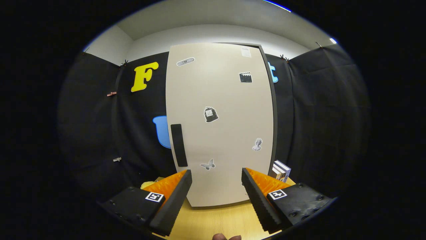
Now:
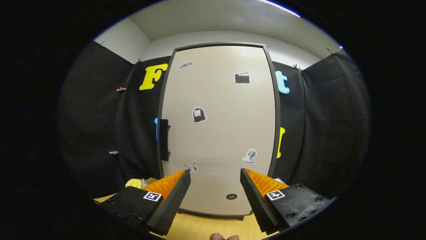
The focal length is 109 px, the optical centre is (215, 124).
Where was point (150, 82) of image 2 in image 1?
[141, 83]
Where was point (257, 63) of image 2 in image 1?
[256, 63]
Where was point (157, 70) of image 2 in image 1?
[147, 70]
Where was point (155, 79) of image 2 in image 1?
[147, 79]
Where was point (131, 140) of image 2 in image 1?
[132, 143]
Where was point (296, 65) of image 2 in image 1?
[283, 55]
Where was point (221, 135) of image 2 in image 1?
[233, 130]
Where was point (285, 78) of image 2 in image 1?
[273, 68]
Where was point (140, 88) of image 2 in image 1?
[132, 89]
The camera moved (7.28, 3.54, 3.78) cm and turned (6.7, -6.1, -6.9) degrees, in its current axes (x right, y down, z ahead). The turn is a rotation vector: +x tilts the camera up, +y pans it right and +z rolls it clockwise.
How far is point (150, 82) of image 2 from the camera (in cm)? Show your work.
Match in image 1: (141, 83)
Lens distortion: too large to triangulate
Depth by eye ≈ 78.0 cm
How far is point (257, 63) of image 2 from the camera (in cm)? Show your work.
Match in image 1: (256, 63)
Lens distortion: too large to triangulate
Depth by eye ≈ 28.8 cm
